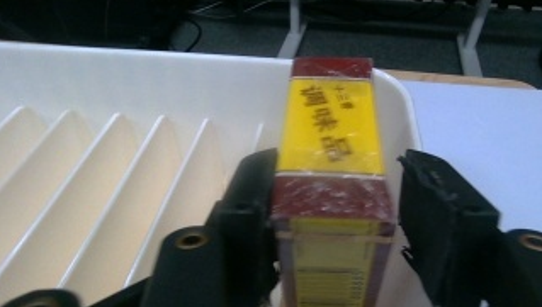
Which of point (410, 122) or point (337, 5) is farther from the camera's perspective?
point (337, 5)

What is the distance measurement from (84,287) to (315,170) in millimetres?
114

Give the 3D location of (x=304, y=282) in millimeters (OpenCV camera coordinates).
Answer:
(7, 26, 74)

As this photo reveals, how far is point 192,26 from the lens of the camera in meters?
1.827

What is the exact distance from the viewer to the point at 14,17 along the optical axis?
136.2 cm

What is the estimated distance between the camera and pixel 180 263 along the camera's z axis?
6.3cm

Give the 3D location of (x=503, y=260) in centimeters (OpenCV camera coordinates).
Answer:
(4.3, 2.0, 6.4)

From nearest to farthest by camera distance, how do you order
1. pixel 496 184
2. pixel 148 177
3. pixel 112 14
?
1. pixel 148 177
2. pixel 496 184
3. pixel 112 14

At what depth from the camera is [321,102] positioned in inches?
3.15

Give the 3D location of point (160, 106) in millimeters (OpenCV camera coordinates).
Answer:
(-55, -24, 191)

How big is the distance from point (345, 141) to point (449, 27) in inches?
78.07

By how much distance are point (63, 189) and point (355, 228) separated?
0.142 meters

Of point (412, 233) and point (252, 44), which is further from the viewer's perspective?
point (252, 44)

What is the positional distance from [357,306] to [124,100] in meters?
0.159

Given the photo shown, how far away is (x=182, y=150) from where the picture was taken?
0.199m

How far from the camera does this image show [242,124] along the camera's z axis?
0.189 m

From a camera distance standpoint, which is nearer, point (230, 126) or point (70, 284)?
point (70, 284)

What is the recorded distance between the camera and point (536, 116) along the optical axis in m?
0.273

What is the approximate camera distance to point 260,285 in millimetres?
76

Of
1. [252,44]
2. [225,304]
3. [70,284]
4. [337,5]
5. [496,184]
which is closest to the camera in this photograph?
[225,304]

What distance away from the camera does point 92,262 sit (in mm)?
144

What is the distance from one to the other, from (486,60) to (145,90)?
1.771 meters

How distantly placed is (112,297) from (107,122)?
0.463 ft
